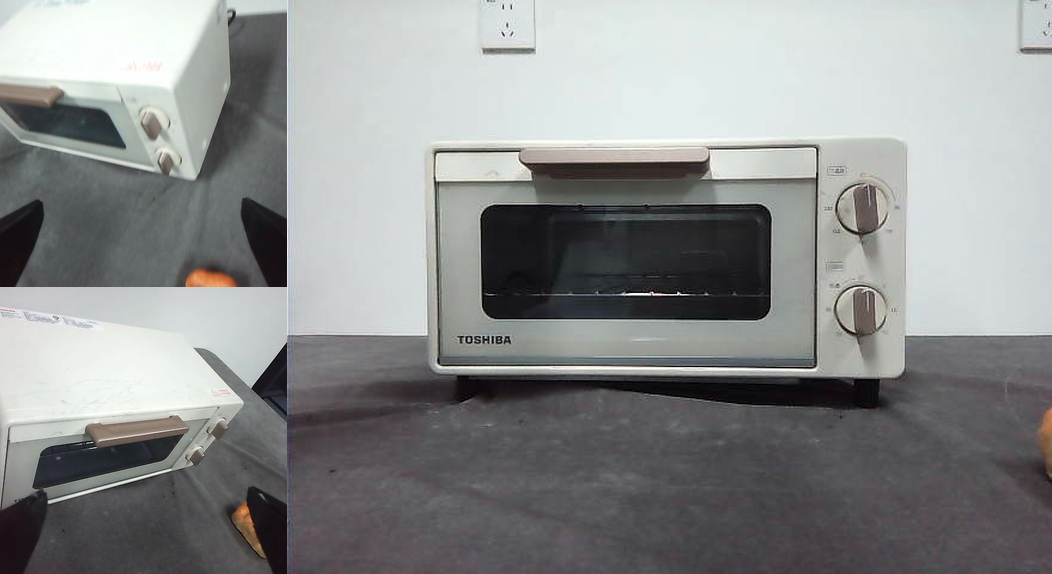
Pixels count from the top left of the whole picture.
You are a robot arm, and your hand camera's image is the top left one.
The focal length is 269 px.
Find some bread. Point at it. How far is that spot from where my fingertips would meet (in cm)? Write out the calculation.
Where the fingertips would meet: pixel (143, 207), depth: about 12.3 cm
Bread: pixel (211, 278), depth: about 29.2 cm
Ahead = object depth - fingertip depth = 29.2 - 12.3 = 16.9 cm
Right of the fingertips: about 7.4 cm
Down from the fingertips: about 11.7 cm
Straight-line distance = sqrt(ahead^2 + right^2 + down^2) = sqrt(16.9^2 + 7.4^2 + 11.7^2) = 21.8 cm
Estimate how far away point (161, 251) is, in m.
0.355
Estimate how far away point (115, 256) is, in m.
0.368
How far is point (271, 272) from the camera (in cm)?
9.8
